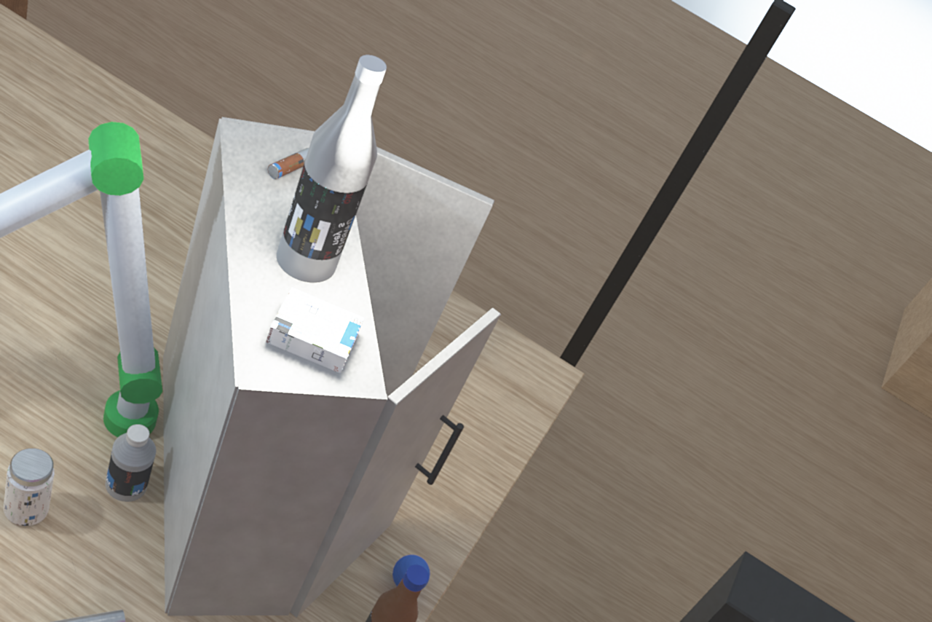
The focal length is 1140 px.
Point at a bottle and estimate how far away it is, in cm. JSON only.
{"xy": [130, 465], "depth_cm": 162.1}
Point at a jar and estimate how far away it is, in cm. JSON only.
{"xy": [28, 486], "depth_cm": 153.9}
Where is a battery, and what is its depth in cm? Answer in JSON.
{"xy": [287, 164], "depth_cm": 150.2}
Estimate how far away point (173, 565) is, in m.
1.551
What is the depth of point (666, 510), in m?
3.291
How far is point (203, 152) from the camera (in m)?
2.267
